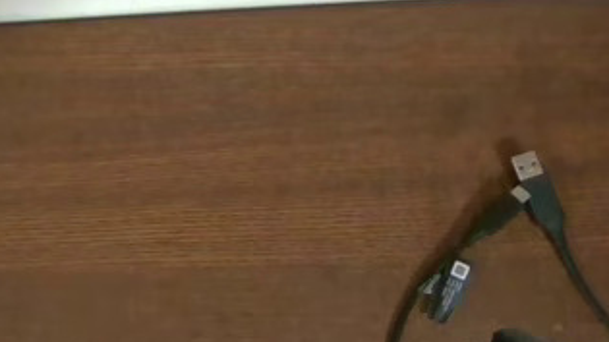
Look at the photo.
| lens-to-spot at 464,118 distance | 14 in |
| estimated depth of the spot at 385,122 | 14 in |
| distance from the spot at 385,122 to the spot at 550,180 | 3 in |
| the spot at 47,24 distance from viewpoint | 14 in |
